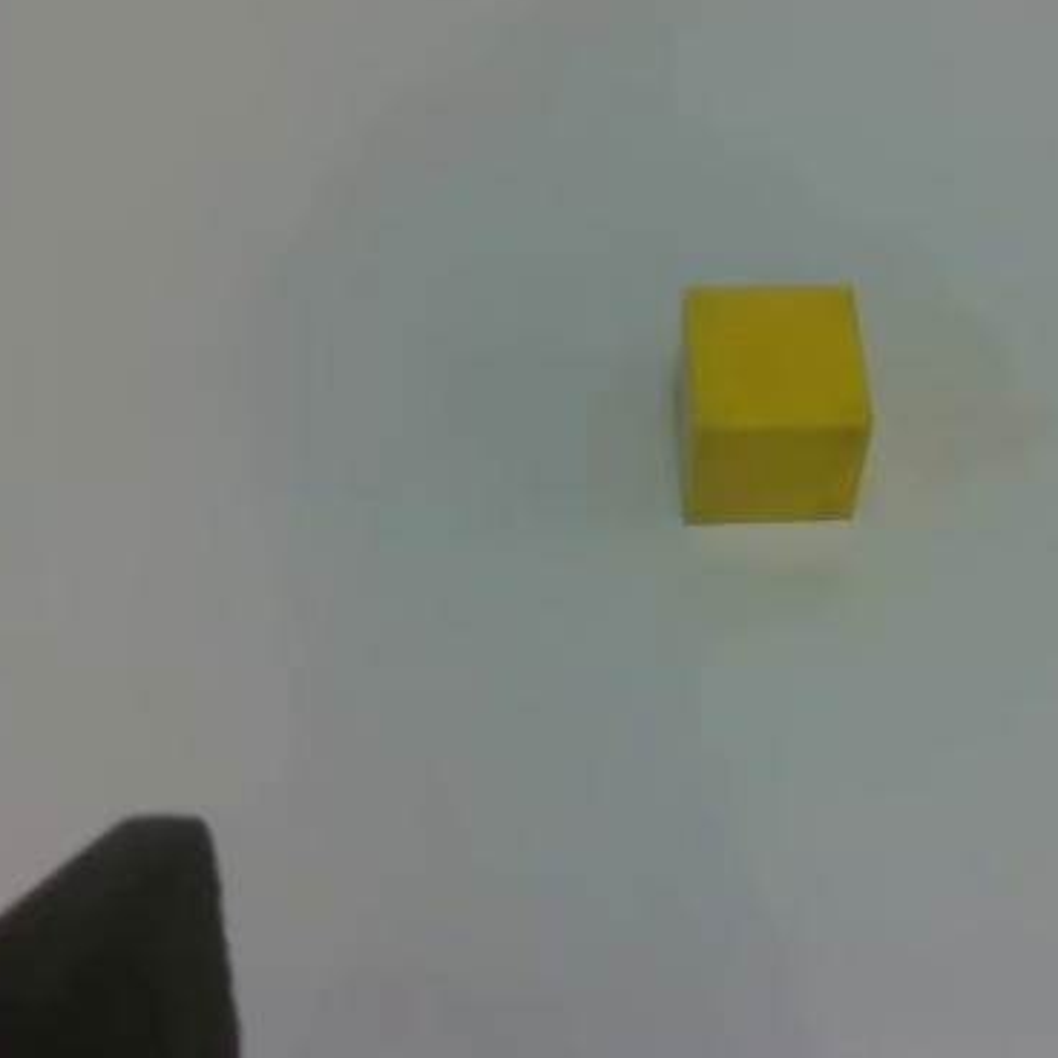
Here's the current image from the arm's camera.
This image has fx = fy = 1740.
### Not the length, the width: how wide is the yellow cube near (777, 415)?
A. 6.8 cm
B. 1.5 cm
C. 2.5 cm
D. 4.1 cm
D

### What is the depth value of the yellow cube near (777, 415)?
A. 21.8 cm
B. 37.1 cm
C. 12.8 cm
B

